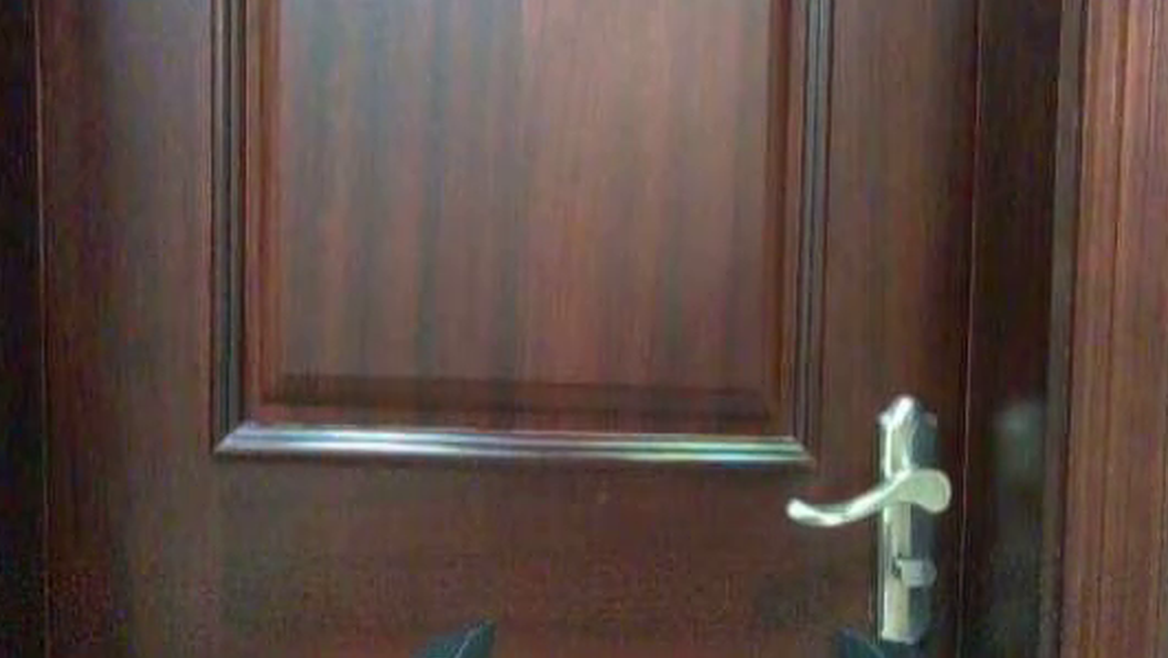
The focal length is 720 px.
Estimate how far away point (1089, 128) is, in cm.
43.1
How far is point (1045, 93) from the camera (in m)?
0.459
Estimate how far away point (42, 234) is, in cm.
48.3
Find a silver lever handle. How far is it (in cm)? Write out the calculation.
Location: (924, 487)
Opposite edges: (787, 509), (951, 487)
Size in the image = √((951 − 787)² + (509 − 487)²) = 165 px
Real size ≈ 11.6 cm
Depth = focal length × real size / size in the image = 720 × 11.6 / 165 = 50.6 cm
